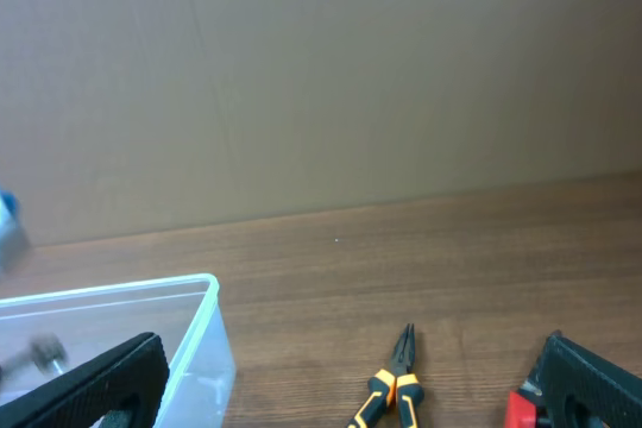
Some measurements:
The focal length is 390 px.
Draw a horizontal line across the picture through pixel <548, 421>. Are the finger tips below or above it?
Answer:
above
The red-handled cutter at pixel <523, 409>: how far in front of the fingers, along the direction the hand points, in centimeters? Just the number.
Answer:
11.1
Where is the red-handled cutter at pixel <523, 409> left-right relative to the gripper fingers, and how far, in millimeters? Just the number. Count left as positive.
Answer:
-115
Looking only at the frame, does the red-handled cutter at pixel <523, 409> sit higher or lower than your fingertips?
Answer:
lower
